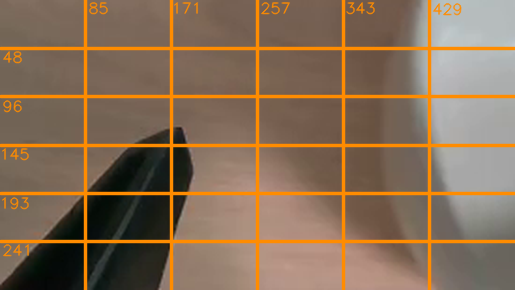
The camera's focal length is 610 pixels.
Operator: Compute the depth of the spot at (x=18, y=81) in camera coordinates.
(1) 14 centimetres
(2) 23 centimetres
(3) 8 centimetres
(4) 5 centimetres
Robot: (1) 14 centimetres
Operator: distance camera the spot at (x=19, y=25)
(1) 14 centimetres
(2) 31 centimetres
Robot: (1) 14 centimetres
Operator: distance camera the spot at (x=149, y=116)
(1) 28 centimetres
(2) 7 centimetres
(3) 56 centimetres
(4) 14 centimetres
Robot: (4) 14 centimetres
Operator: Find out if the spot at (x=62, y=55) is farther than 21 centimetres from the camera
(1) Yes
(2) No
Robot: (2) No
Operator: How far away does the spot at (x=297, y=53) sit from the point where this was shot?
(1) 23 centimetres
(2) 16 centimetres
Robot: (2) 16 centimetres
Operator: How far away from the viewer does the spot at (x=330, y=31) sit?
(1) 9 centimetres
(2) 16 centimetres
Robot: (2) 16 centimetres
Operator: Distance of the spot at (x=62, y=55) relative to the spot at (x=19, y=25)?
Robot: 1 centimetre.
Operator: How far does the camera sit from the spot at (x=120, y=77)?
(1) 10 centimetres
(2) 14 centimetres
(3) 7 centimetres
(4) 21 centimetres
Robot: (2) 14 centimetres
